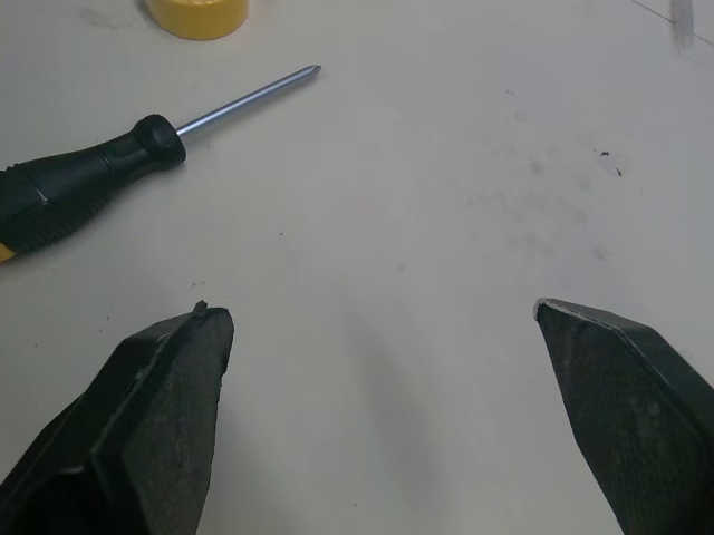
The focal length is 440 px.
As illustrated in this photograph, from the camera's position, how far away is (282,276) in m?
0.160

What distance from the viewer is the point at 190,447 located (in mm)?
72

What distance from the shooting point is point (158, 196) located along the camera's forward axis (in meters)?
0.162

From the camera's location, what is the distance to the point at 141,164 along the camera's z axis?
15.6 cm

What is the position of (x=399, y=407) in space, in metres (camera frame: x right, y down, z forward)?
(0.015, 0.048, 0.150)

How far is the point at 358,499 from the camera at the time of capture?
136mm

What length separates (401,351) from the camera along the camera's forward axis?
157 mm

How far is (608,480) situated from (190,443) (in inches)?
2.74

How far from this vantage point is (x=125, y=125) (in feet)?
0.555

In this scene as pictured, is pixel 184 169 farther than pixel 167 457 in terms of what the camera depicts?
Yes

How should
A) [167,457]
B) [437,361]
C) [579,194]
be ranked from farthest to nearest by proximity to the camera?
[579,194] → [437,361] → [167,457]

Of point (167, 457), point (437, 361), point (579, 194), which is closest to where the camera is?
point (167, 457)

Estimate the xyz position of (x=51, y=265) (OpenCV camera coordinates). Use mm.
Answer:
(-105, 0, 149)

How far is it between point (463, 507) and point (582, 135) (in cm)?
17.2

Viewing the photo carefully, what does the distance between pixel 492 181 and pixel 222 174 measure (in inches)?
4.46

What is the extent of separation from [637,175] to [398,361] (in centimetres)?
14.8

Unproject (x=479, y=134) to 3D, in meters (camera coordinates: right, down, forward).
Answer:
(0.055, -0.060, 0.197)

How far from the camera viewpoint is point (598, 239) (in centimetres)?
19.0

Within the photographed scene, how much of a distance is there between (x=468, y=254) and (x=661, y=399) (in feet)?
0.390

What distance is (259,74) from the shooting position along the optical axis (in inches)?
7.35

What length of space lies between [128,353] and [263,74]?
0.509ft

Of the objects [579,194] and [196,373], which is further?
[579,194]
